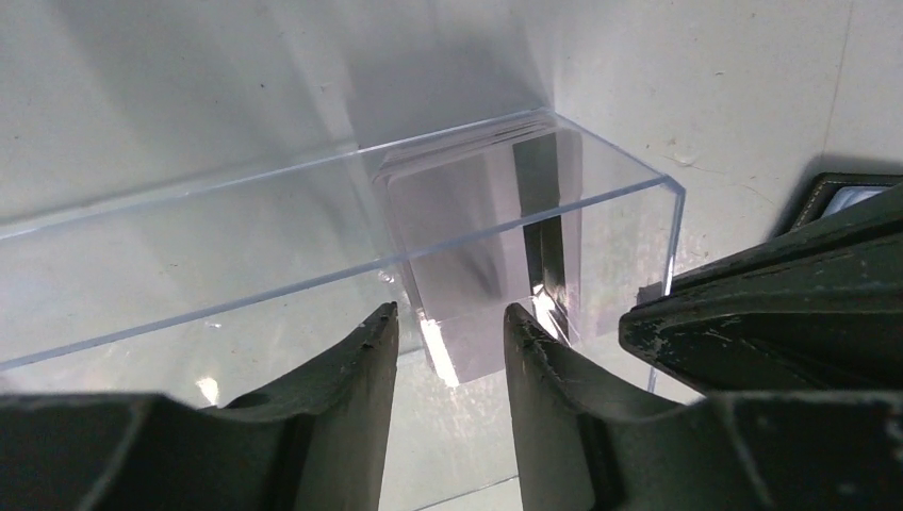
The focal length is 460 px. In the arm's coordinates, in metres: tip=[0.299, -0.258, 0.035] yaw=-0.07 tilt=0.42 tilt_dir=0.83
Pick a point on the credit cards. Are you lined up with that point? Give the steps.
Credit cards: pixel (469, 213)
Going straight down, the gripper lands at: (449, 313)
Error right in the picture ≈ 0.007 m
Error up in the picture ≈ 0.035 m
Picture right, in the arm's axes = (cos(yaw), sin(yaw)) = (cos(-0.07), sin(-0.07)) = (0.998, -0.070)
Picture up, in the arm's axes = (-sin(yaw), cos(yaw)) = (0.070, 0.998)
Move = error right * picture right + error up * picture up = 0.007 * (0.998, -0.070) + 0.035 * (0.070, 0.998) = (0.009, 0.034) m
Target = tip + move = (0.299, -0.258) + (0.009, 0.034) = (0.308, -0.224) m
Distance to move = sqrt(0.009^2 + 0.034^2) = 0.035 m
Lined up (within 0.02 m)? 0.035 >= 0.02, so no
